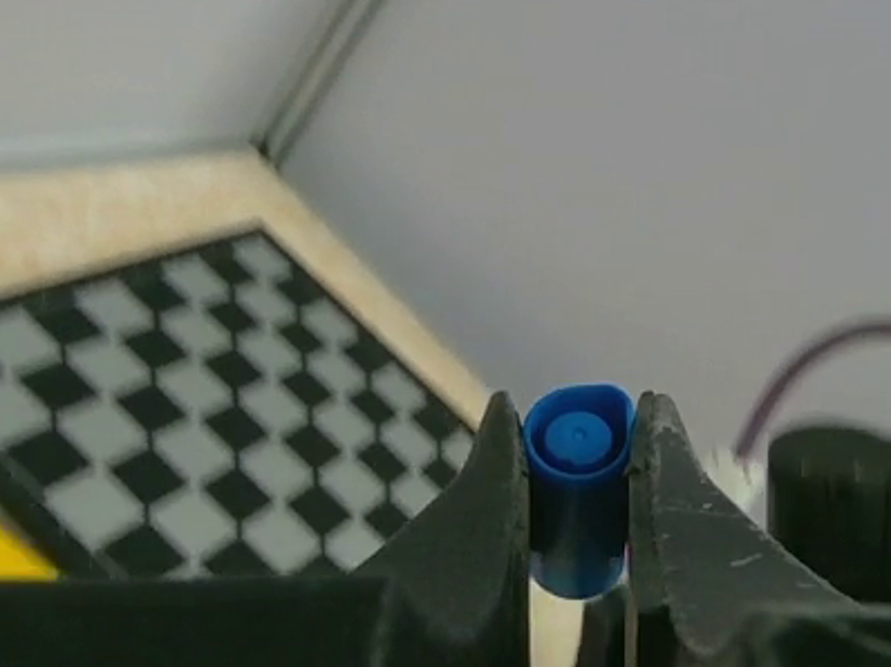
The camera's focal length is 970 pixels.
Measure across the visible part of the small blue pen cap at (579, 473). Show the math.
True size ≈ 3.0 cm
Opposite edges: (579, 386), (579, 598)
Size in pixels = 598 - 386 = 212 px
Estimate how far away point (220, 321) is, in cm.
64.6
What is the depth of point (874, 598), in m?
0.074
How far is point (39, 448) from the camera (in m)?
0.491
